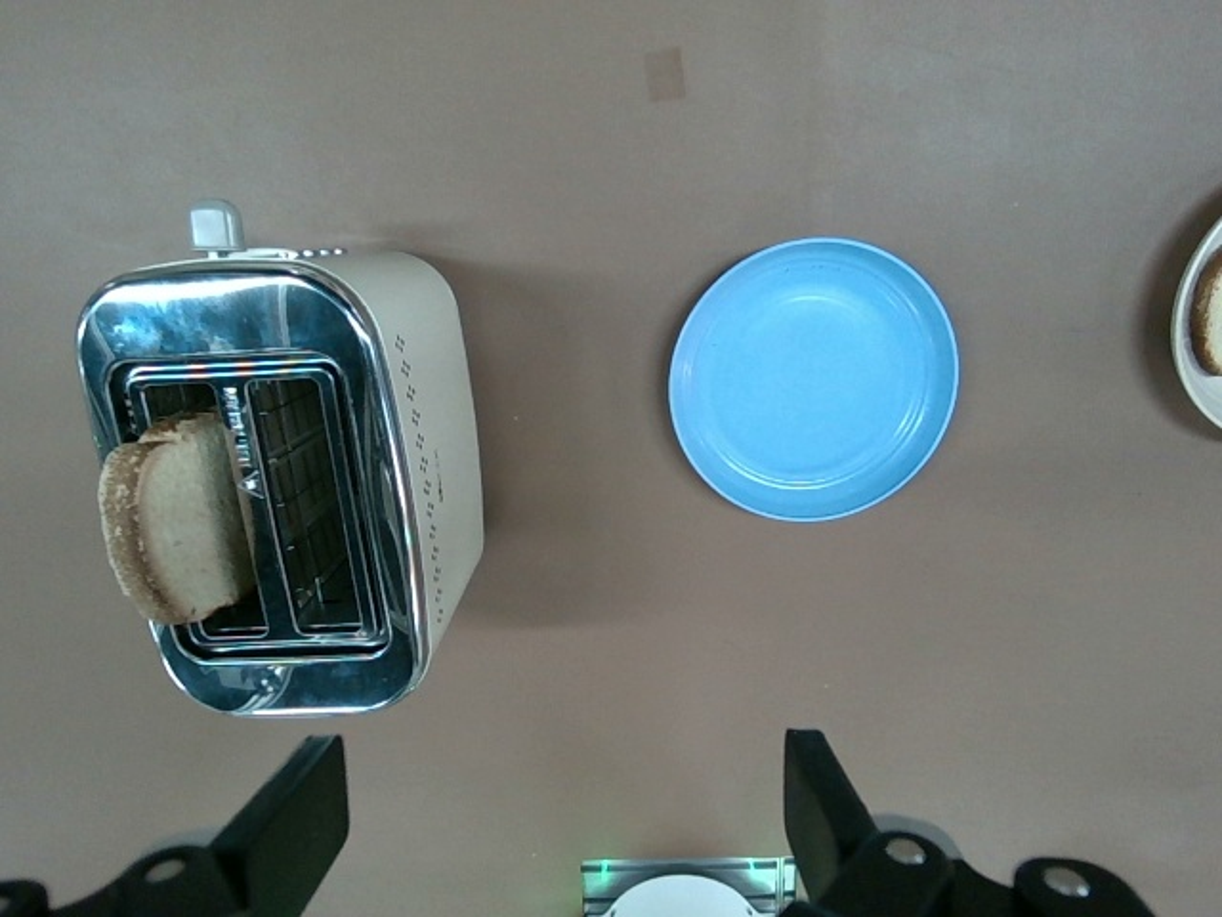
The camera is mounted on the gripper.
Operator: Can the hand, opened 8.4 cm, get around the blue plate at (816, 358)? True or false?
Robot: false
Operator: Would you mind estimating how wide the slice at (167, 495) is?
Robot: 6.6 cm
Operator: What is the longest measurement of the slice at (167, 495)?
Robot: 9.7 cm
